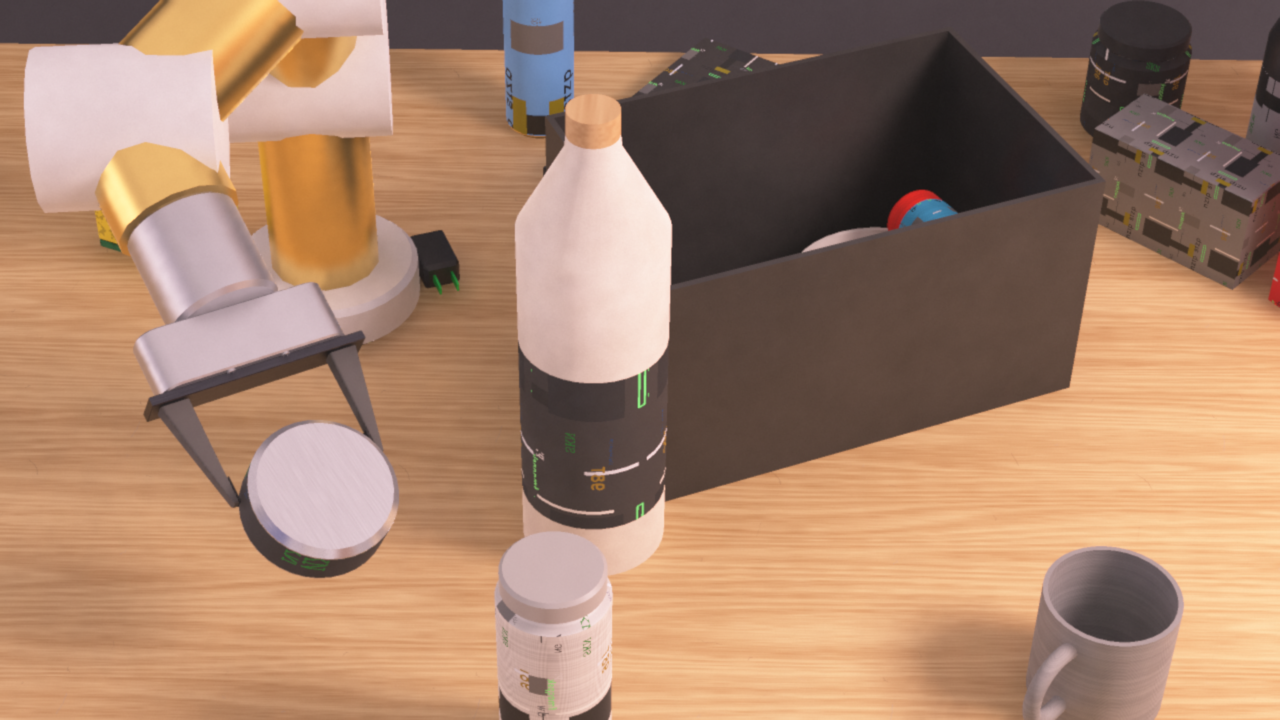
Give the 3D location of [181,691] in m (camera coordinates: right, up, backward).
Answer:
(-0.265, -0.192, -1.294)

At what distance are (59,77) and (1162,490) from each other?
72.8cm

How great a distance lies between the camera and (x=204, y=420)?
147.7cm

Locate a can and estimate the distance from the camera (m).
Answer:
[318, 499], 1.228 m

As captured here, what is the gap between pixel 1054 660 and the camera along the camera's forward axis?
4.032 ft

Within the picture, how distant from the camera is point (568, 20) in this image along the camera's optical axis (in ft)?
5.51

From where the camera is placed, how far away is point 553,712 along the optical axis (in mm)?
1191

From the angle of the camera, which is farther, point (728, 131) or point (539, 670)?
point (728, 131)

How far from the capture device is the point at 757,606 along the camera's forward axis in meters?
1.35

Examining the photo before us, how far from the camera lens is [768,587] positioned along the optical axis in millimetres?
1365

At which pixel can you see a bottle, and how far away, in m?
(594, 343), 1.253 m

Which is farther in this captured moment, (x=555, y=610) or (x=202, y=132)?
(x=202, y=132)

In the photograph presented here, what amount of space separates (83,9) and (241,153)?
15.54 inches

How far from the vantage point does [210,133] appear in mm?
1281

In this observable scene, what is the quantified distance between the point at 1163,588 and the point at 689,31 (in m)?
0.91

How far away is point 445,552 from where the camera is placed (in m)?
1.38

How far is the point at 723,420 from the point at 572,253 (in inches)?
8.69

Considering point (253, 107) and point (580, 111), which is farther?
point (253, 107)

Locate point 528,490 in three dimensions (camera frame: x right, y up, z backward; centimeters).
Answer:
(-6.8, -7.9, -135.6)
